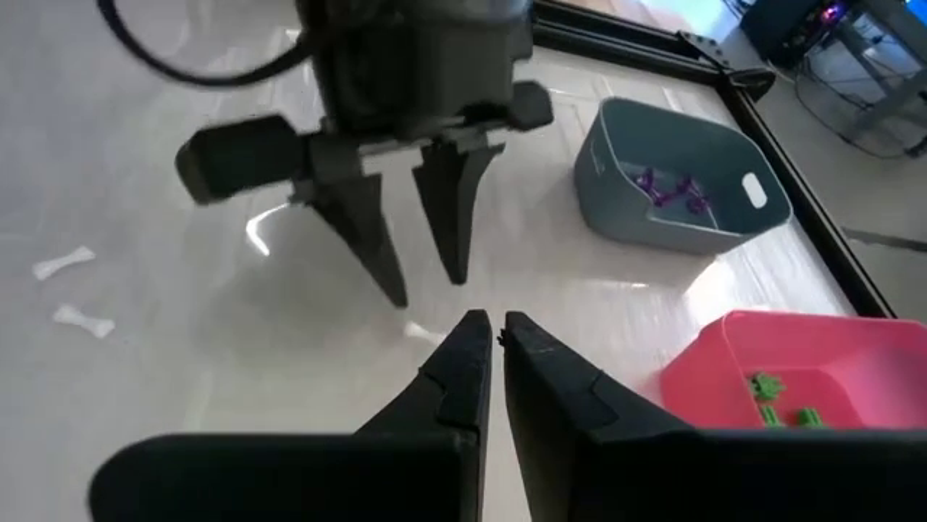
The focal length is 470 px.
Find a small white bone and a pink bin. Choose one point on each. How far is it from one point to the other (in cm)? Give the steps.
Small white bone: pixel (68, 316), depth ≈ 21.7 cm
Pink bin: pixel (848, 361), depth ≈ 33.8 cm
Gap across the image ≈ 46.6 cm
Depth gap = 33.8 - 21.7 = 12.1 cm
Total distance = sqrt(gap across the image^2 + depth gap^2) = sqrt(46.6^2 + 12.1^2) = 48.1 cm
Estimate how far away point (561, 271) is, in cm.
32.8
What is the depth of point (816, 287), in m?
0.41
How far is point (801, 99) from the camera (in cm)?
284.8
